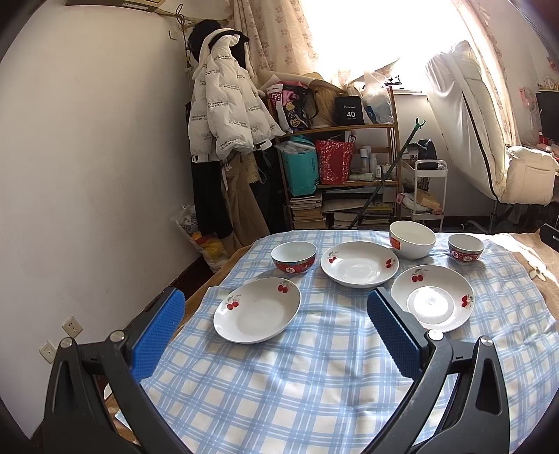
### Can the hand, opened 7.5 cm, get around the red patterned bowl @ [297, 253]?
No.

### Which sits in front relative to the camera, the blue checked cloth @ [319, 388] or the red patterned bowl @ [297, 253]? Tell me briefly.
Closer: the blue checked cloth

